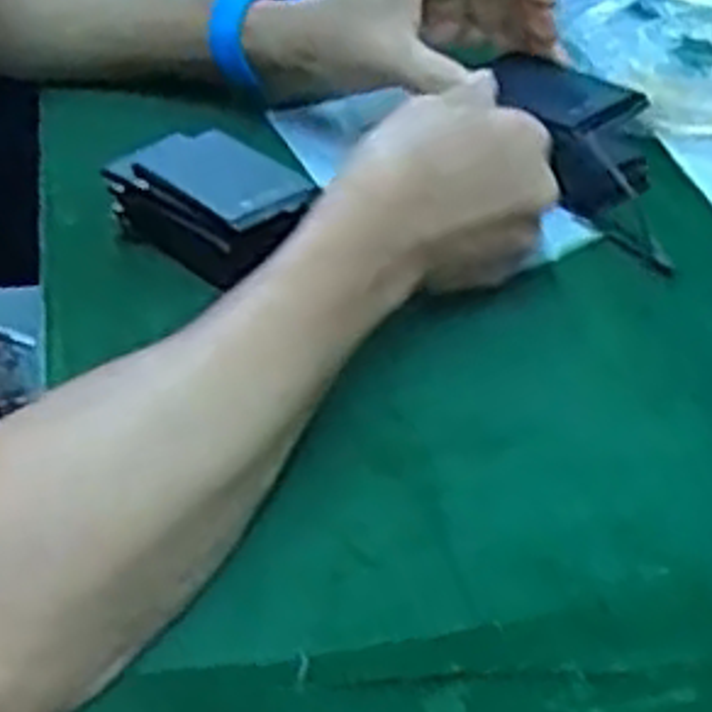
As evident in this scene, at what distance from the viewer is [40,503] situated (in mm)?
373

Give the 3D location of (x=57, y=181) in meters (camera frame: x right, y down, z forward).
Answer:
(-0.145, -0.085, 0.662)

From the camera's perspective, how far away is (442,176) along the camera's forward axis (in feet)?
1.740

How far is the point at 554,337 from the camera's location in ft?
1.784

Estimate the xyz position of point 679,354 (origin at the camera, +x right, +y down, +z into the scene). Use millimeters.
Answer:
(124, 0, 536)

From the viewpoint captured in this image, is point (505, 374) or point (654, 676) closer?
point (654, 676)

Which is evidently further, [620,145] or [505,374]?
[620,145]

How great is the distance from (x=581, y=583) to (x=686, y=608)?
0.033 meters

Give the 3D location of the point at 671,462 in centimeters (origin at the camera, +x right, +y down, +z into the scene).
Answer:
(10.9, 3.7, 48.0)

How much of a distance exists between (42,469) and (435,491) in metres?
0.147

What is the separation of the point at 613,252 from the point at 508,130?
93 millimetres

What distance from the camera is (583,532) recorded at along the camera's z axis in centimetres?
45.4

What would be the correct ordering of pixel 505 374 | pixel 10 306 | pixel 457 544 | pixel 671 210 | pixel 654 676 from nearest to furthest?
pixel 654 676 → pixel 457 544 → pixel 505 374 → pixel 671 210 → pixel 10 306

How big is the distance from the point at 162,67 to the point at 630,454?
383 mm

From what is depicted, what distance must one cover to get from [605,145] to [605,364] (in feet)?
0.488

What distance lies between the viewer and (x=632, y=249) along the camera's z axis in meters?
0.596

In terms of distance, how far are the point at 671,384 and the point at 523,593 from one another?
12.5cm

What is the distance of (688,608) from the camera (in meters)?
0.426

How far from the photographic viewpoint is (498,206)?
0.535m

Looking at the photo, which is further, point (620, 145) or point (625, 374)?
point (620, 145)

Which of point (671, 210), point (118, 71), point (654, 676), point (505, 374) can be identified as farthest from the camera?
point (118, 71)

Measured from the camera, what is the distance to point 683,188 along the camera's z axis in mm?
638

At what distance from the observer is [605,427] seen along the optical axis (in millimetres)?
492
